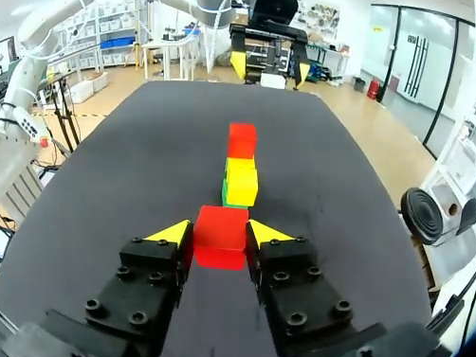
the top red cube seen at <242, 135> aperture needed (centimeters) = 3
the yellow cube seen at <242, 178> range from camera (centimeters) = 21
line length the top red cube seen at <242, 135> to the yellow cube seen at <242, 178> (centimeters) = 5
